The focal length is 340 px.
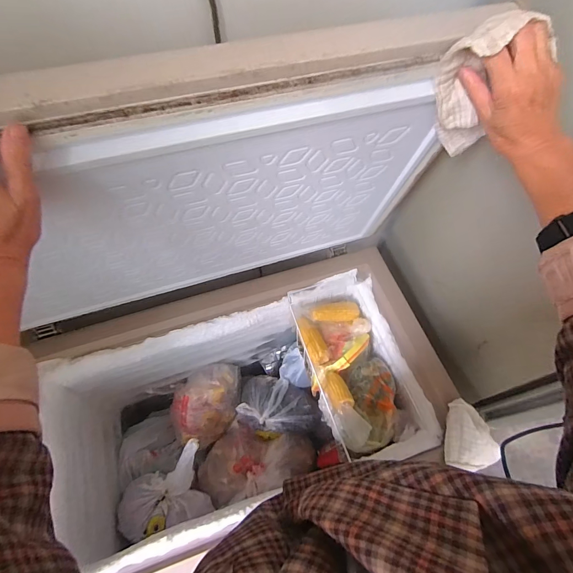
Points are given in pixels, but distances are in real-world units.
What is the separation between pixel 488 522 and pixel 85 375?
796mm

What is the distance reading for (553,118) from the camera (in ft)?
1.14

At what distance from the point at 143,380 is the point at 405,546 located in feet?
2.85

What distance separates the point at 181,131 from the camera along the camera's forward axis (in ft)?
1.12

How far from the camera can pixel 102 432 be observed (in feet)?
3.00

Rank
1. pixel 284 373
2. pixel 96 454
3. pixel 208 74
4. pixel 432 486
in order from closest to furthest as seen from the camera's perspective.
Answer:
pixel 432 486 < pixel 208 74 < pixel 96 454 < pixel 284 373

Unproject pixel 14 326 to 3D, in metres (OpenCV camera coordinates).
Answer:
(-0.223, 0.033, 0.282)

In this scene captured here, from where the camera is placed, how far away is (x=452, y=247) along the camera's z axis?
714 mm

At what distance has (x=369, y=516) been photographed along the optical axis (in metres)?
0.23

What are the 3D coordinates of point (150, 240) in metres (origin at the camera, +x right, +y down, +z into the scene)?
(-0.201, -0.067, 0.510)

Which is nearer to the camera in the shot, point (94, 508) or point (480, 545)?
point (480, 545)

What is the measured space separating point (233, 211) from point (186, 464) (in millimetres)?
667

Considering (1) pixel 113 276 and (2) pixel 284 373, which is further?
(2) pixel 284 373

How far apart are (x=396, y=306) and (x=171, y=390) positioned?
0.72 meters

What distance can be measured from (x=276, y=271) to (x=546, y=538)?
0.79m

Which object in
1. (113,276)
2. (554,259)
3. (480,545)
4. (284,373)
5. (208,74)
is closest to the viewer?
(480,545)

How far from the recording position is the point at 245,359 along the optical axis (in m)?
1.05

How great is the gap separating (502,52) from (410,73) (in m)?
0.08

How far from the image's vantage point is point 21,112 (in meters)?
0.28

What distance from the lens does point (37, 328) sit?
72.9 cm

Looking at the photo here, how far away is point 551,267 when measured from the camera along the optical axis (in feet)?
1.13

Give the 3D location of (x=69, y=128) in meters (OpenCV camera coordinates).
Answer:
(-0.187, -0.136, 0.300)
